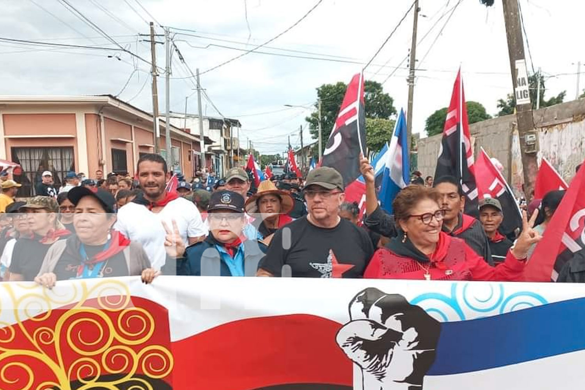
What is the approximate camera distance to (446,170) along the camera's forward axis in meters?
4.52

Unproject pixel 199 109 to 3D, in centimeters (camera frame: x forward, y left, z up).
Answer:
(2991, 601, 551)

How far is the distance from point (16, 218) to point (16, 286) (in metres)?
0.70

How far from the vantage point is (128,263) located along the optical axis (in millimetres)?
2422

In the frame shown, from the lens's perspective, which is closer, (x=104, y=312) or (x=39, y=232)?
(x=104, y=312)

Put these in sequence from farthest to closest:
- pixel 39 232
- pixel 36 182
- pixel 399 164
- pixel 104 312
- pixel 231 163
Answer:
pixel 231 163 > pixel 36 182 > pixel 399 164 > pixel 39 232 > pixel 104 312

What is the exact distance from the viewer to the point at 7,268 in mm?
2465

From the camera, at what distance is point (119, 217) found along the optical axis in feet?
10.4

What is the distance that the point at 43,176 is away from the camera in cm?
1169

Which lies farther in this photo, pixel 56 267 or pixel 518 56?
pixel 518 56

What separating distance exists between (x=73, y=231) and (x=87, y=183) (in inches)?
269

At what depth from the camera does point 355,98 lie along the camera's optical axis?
495 cm

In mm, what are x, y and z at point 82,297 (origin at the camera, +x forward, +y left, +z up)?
(2279, 1037, -504)

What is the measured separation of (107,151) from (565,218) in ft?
61.0

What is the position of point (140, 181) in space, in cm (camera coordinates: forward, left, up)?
(363, 119, 11)

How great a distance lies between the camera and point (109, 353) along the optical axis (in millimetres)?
2283

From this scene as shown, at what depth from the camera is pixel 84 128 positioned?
17.5 m

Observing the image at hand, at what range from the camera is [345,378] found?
226 cm

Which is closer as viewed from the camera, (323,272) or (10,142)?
(323,272)

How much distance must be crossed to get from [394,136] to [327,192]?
2.42m

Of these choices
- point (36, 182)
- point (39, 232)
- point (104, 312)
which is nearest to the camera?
point (104, 312)

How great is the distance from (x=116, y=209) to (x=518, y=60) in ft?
15.2

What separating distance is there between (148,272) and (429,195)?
1.53 m
